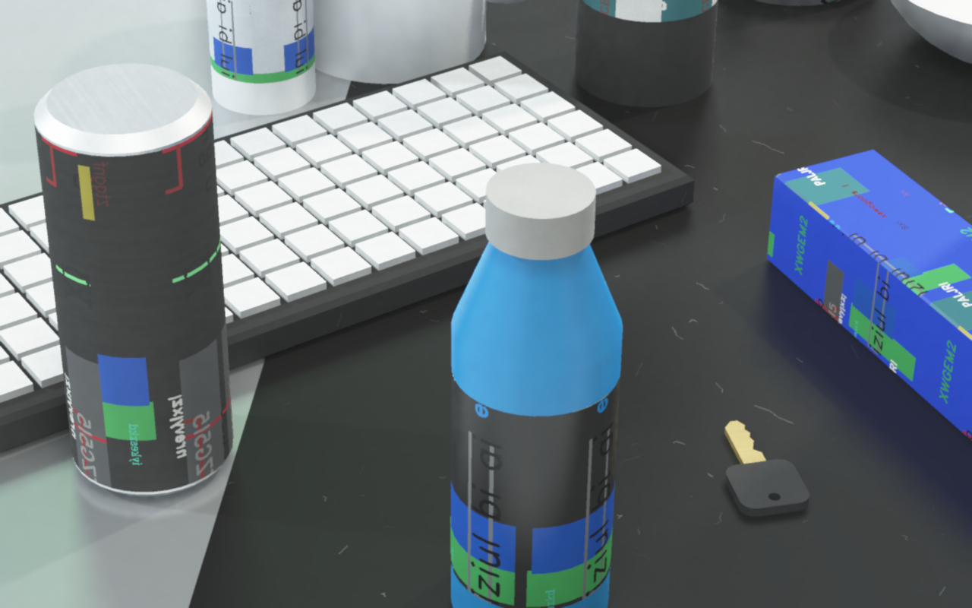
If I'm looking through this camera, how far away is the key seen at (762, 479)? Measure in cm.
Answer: about 73.3 centimetres
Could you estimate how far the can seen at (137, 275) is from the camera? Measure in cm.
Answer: about 67.7 centimetres
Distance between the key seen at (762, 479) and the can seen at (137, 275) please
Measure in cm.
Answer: about 21.4 centimetres
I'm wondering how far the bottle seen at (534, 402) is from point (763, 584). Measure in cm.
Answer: about 12.1 centimetres
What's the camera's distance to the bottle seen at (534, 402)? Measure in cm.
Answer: about 61.9 centimetres
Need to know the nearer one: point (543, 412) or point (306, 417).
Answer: point (543, 412)
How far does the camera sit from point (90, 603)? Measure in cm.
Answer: about 68.5 centimetres
